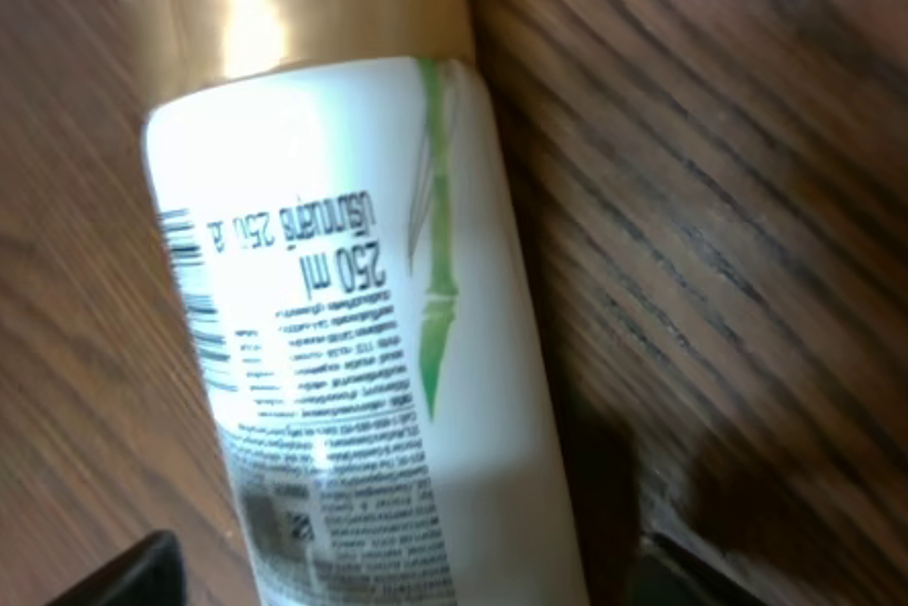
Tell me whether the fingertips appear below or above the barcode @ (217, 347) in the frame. The fingertips appear below the barcode @ (217, 347) in the frame.
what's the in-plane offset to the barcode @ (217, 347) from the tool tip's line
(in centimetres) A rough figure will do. Approximately 3 cm left and 3 cm up.
